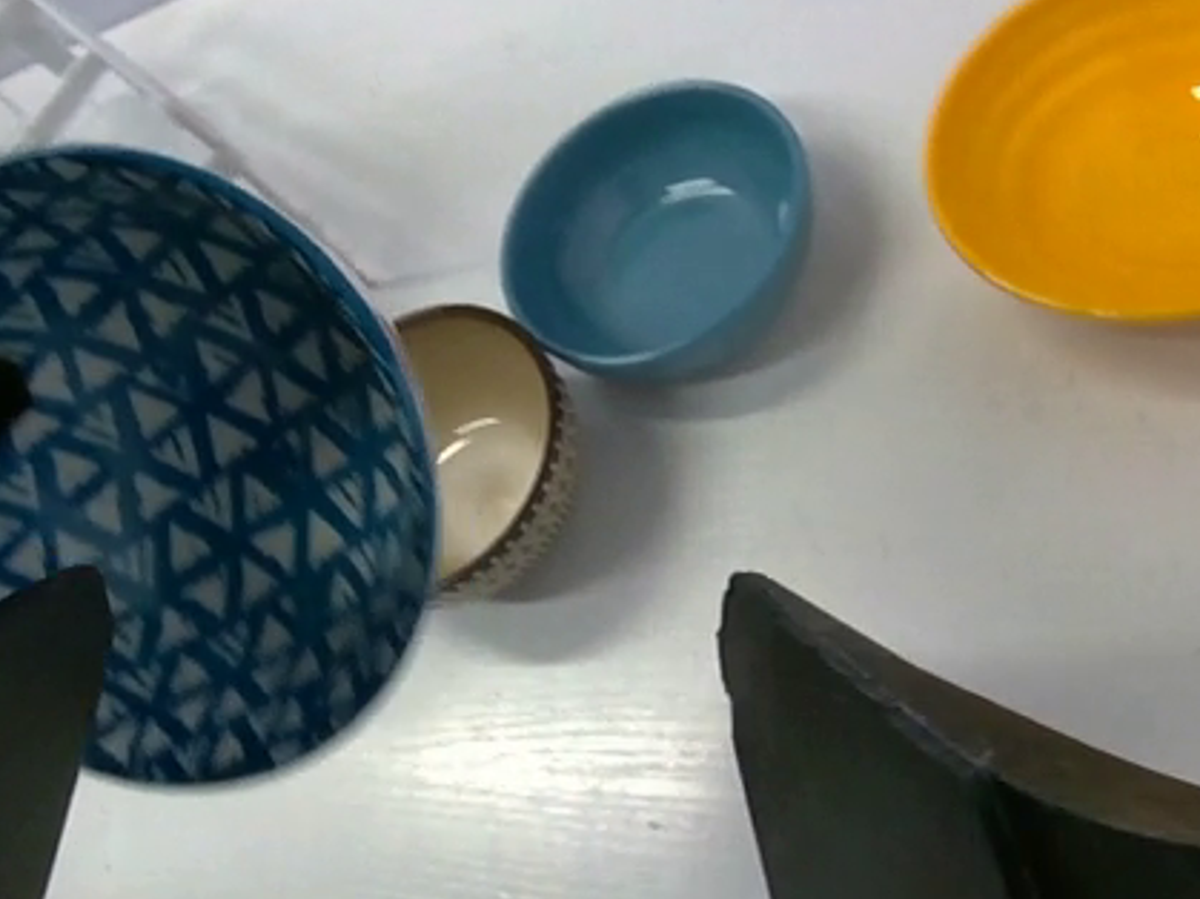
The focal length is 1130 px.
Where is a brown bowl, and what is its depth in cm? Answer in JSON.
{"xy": [496, 405], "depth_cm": 43.3}
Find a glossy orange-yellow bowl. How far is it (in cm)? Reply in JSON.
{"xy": [1132, 147], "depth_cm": 34.3}
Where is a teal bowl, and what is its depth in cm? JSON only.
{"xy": [657, 233], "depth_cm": 44.1}
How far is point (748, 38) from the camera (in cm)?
46.6
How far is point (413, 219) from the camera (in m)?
0.53
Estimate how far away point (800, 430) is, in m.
0.39
